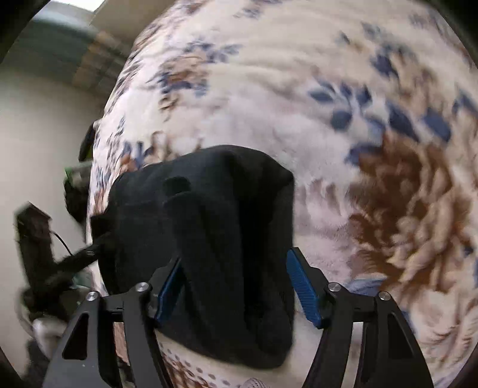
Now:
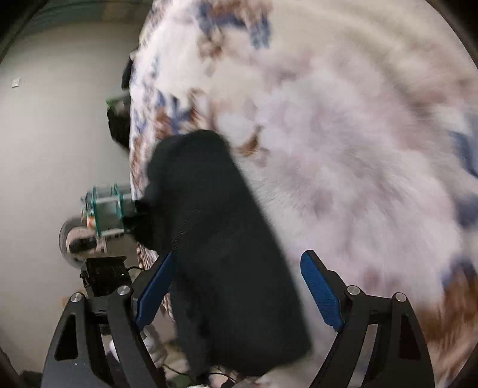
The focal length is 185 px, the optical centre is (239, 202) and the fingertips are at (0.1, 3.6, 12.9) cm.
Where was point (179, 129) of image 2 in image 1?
[141, 163]
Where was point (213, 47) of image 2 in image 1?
[170, 103]
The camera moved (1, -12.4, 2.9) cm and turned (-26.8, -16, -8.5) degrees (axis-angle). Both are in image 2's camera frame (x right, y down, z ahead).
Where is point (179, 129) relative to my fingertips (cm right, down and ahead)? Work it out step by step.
Same point in image 1: (141, 163)
Lens distortion: large, but it has little effect on this depth
Without the rotation = (141, 163) rotated by (26.8, 16, 8.5) degrees = (199, 51)
Parallax in y = 51 − 129 = -78 px
Pixels from centre = 51 − 202 = -151 px
Depth = (focal length × move down − pixels from centre × move ahead) ÷ parallax = (185 × (-12.4) − (-151) × 2.9) ÷ (-78) = (-2294 − (-437.9)) ÷ (-78) = -1856.1 ÷ (-78) = 23.8 cm
Right of the camera ≈ -8.6 cm
Down from the camera ≈ -10.3 cm
From the fingertips = (right, down, depth) − fingertips = (-8.6, -10.3, 23.8) − (0.1, 3.6, 12.9) = (-8.7, -13.9, 10.9) cm
Would closing now pinch that exact spot? no
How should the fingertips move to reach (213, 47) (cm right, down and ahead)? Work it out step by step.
Same point in image 1: (170, 103)
Lens distortion: too large to triangulate
Depth ≈ 16.2 cm
Right of the camera ≈ -3.2 cm
Down from the camera ≈ -18.8 cm
From the fingertips = (right, down, depth) − fingertips = (-3.2, -18.8, 16.2) − (0.1, 3.6, 12.9) = (-3.3, -22.4, 3.3) cm
Would closing now pinch that exact spot? no
